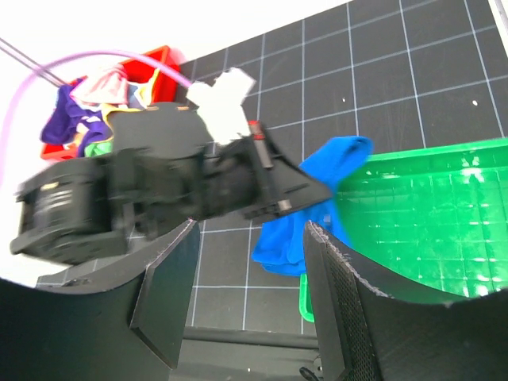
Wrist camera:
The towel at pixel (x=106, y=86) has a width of 11.7 cm.
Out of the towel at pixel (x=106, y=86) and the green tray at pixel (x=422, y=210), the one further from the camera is the towel.
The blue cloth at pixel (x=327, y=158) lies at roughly 36.0 cm from the camera.
